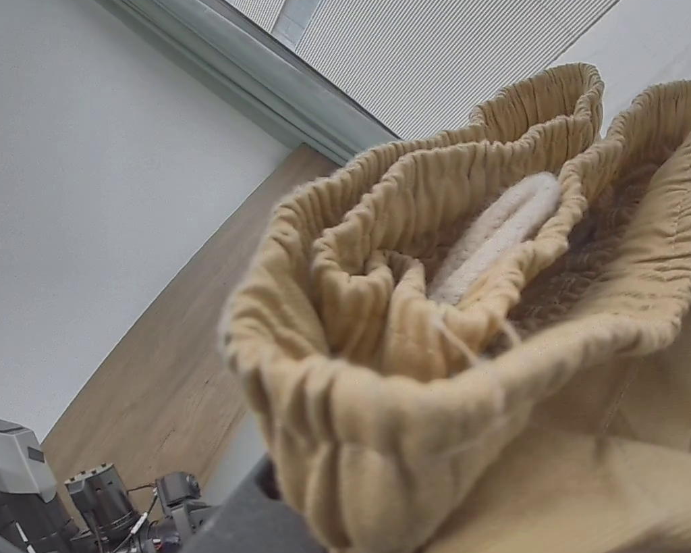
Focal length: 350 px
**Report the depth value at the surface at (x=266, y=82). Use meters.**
1.228 meters or so.

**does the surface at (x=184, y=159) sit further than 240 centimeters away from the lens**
no

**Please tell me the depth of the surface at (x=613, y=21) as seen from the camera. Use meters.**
Maybe 0.547 meters.

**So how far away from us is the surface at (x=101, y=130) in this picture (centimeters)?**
About 110.7 centimeters from the camera.

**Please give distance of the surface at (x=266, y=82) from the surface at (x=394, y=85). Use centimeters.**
roughly 51.4 centimeters

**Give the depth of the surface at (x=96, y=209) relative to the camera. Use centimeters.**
About 102.9 centimeters from the camera.

